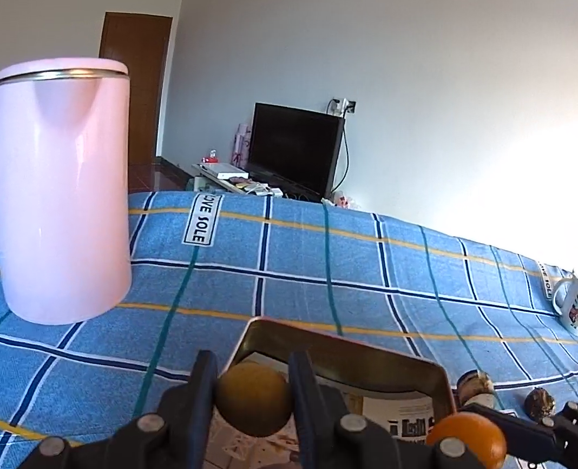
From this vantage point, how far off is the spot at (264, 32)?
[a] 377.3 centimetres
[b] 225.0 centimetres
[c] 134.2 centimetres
b
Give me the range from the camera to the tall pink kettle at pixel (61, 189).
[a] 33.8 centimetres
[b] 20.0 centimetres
b
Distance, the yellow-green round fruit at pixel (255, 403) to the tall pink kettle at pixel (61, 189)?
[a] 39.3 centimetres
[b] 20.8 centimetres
b
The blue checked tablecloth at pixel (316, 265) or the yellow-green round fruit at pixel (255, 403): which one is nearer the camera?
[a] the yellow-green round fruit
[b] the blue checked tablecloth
a
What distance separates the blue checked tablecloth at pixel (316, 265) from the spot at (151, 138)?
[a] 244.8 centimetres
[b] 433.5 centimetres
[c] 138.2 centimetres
b
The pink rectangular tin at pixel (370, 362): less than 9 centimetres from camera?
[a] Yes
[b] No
b
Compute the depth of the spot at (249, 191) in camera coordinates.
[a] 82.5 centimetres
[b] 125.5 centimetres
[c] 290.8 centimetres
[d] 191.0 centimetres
d
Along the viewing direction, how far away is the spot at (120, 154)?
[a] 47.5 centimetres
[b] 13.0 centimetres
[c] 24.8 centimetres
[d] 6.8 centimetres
c
